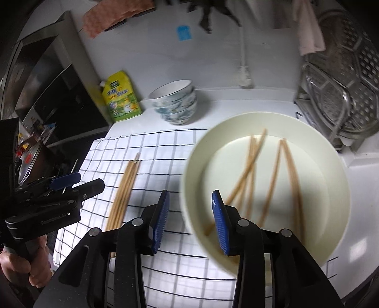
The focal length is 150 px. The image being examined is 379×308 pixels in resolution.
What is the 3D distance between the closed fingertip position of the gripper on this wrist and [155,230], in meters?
0.06

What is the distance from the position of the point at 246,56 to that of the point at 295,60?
162 mm

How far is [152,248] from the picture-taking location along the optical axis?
64mm

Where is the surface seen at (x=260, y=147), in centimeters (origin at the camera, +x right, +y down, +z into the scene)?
(14.1, -2.9, 27.1)

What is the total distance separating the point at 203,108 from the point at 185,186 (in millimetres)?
300

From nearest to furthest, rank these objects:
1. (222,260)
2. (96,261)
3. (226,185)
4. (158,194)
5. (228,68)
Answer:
(96,261)
(222,260)
(226,185)
(158,194)
(228,68)

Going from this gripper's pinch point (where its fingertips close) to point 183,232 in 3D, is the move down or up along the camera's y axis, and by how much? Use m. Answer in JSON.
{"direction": "down", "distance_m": 0.087}

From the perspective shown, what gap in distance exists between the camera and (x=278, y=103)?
1.256 ft

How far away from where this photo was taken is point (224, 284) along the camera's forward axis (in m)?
0.17

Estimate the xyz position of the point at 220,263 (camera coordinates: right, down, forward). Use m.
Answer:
(0.035, 0.116, 0.133)

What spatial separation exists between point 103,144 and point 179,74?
32.9cm

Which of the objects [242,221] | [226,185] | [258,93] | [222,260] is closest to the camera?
[242,221]

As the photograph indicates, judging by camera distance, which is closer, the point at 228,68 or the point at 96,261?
the point at 96,261

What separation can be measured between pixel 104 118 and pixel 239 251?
55.6cm

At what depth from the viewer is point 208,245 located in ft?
0.55

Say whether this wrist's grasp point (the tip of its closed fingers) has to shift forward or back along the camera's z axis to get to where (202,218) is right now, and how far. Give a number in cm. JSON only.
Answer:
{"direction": "forward", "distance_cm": 8.8}

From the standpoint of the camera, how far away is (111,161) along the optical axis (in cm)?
37.1

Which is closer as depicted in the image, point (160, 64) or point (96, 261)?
point (96, 261)

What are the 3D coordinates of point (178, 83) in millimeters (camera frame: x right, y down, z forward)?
(-35, -220, 371)

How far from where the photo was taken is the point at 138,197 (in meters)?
0.29

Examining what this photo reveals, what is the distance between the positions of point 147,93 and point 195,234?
0.46 m

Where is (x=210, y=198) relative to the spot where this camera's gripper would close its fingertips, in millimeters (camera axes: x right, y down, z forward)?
(33, 25, 107)

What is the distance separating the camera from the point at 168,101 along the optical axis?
1.032 ft

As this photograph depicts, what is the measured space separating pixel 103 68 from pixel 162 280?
0.61 m

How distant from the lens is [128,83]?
406 mm

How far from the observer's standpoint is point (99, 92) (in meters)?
0.41

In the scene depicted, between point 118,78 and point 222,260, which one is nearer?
point 222,260
